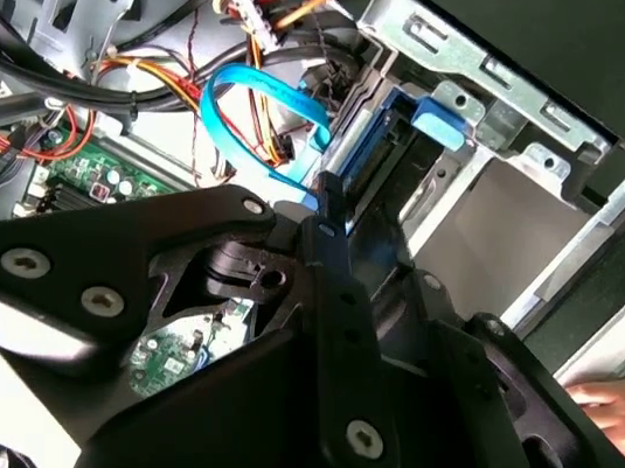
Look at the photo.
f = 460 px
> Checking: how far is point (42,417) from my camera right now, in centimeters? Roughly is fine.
6
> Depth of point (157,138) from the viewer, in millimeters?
304
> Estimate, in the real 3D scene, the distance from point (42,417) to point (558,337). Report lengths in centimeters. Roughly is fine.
15
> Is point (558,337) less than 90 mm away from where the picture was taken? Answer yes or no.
No.
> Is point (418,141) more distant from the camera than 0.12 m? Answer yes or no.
Yes.
